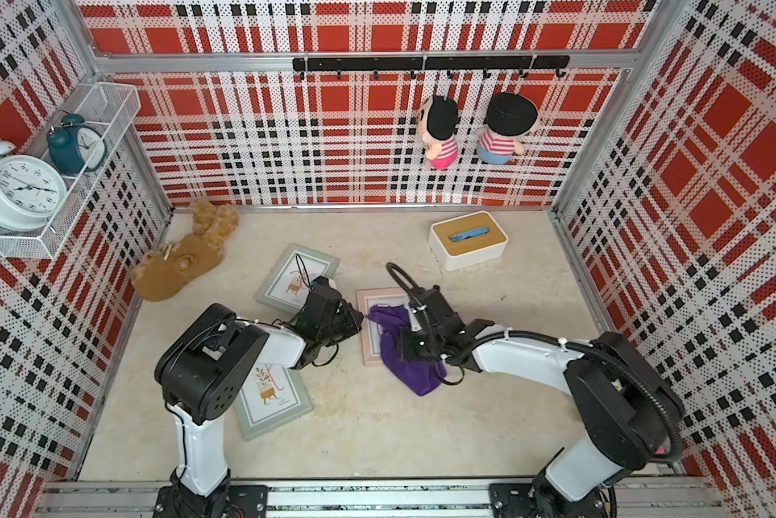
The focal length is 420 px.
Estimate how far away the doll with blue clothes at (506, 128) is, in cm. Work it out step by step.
Edge pixels: (496, 164), (517, 93)
Physical size ≈ 17.0 cm
Apparent size = sqrt((517 - 496)^2 + (164 - 93)^2) = 74 px
Depth = focal length * physical size / apparent size = 420 * 17.0 / 74 = 96.5 cm
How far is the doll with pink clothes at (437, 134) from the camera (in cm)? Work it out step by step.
Edge pixels: (437, 99), (437, 170)
Physical size ≈ 16.7 cm
Apparent size = 170 - 99 = 71 px
Depth = focal length * physical size / apparent size = 420 * 16.7 / 71 = 98.8 cm
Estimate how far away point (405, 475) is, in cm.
79.0
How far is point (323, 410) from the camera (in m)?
0.866
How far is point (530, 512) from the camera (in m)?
0.737
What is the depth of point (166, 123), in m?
1.055
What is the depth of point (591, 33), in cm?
88.8
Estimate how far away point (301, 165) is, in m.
1.186
